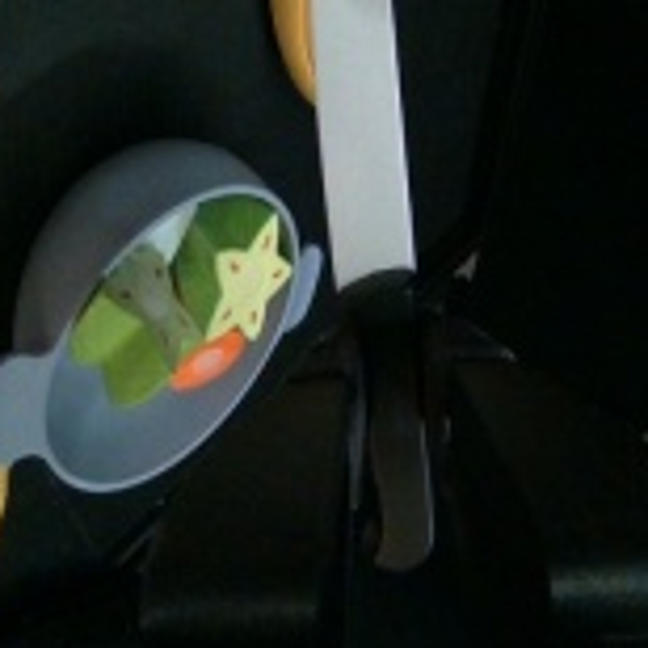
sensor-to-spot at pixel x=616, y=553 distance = 7.1 centimeters
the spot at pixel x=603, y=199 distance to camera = 46.0 centimeters
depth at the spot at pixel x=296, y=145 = 34.7 centimeters
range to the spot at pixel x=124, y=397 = 23.8 centimeters
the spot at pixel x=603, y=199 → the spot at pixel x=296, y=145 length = 24.3 centimeters
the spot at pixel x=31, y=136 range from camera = 24.3 centimeters
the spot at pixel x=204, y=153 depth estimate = 25.7 centimeters
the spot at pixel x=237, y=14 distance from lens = 27.9 centimeters
